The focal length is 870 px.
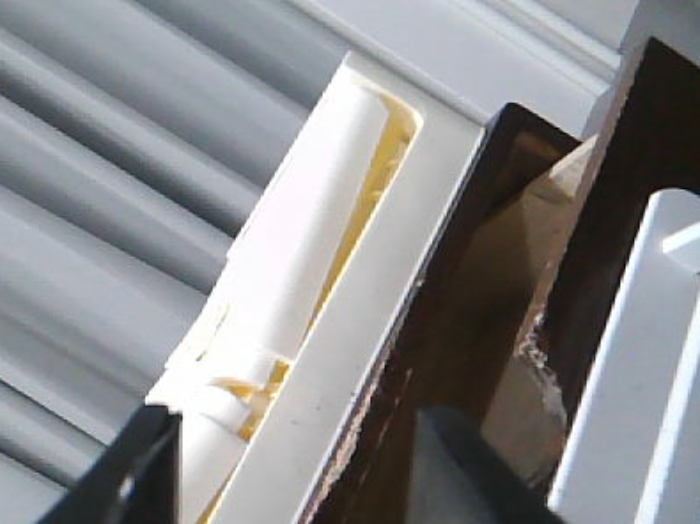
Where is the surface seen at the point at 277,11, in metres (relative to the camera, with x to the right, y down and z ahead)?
(-0.093, -0.321, 1.102)

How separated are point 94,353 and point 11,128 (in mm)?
251

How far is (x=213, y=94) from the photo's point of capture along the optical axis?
39.84 inches

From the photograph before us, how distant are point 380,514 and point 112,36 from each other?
822mm

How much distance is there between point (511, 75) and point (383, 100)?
868 mm

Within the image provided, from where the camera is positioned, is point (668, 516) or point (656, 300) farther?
point (656, 300)

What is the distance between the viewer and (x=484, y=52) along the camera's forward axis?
47.83 inches

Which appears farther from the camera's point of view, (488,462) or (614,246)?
(614,246)

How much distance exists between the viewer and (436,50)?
1191 millimetres

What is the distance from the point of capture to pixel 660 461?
0.222 meters

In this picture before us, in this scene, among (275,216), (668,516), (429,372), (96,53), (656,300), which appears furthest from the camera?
(96,53)

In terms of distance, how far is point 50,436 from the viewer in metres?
0.788

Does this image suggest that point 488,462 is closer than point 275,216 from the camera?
Yes

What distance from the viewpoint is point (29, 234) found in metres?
0.841

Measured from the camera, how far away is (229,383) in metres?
0.326

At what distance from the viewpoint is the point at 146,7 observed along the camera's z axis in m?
1.033

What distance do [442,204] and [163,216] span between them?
578 millimetres

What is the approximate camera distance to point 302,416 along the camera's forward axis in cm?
31.8

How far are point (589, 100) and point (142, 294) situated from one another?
26.05 inches

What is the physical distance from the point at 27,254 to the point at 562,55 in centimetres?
77.4

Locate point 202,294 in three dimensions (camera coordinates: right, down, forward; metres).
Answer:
(-0.153, 0.034, 0.902)

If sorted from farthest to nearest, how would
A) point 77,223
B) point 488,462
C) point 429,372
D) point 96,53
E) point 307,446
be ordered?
point 96,53 → point 77,223 → point 429,372 → point 307,446 → point 488,462

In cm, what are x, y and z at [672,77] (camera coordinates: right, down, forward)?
(11.5, -6.7, 32.0)
